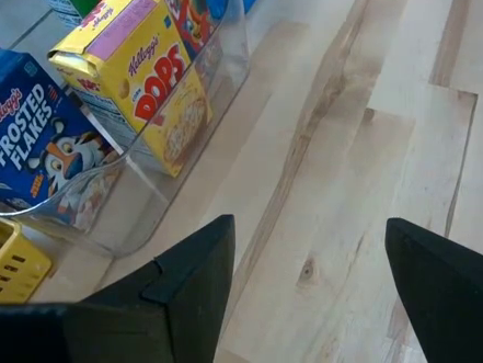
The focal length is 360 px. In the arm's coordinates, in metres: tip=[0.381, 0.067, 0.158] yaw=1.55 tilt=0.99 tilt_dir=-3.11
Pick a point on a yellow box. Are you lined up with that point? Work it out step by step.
Yellow box: pixel (121, 61)
Going straight down, the gripper lands at: (316, 334)
Error right in the picture ≈ -0.107 m
Error up in the picture ≈ 0.128 m
Picture right, in the arm's axes = (cos(yaw), sin(yaw)) = (cos(1.55), sin(1.55)) = (0.021, 1.000)
Picture up, in the arm's axes = (-sin(yaw), cos(yaw)) = (-1.000, 0.021)
Move = error right · picture right + error up · picture up = -0.107 · (0.021, 1.000) + 0.128 · (-1.000, 0.021) = (-0.130, -0.104) m
Target = tip + move = (0.381, 0.067) + (-0.130, -0.104) = (0.251, -0.037) m
Distance to move = √((-0.130)² + (-0.104)²) = 0.166 m
Lined up (within 0.02 m)? 0.166 ≥ 0.02, so no
